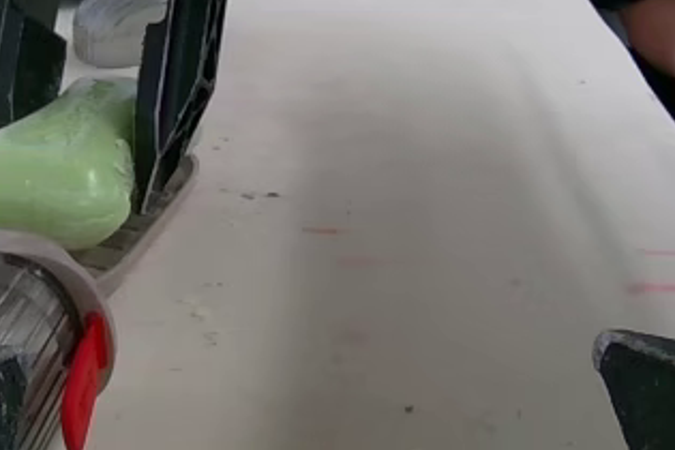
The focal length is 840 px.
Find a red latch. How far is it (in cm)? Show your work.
Location: (93, 352)
Edge pixels: (66, 442), (103, 318)
Span in pixels = sqrt((103 - 66)^2 + (442 - 318)^2) = 129 px
Real span: about 2.7 cm
Distance = focal length * real span / span in pixels = 840 * 2.7 / 129 = 17.6 cm
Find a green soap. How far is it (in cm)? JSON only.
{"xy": [50, 176], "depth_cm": 20.8}
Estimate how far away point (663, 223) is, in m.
0.25
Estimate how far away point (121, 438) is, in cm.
18.7
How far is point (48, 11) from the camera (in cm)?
25.6
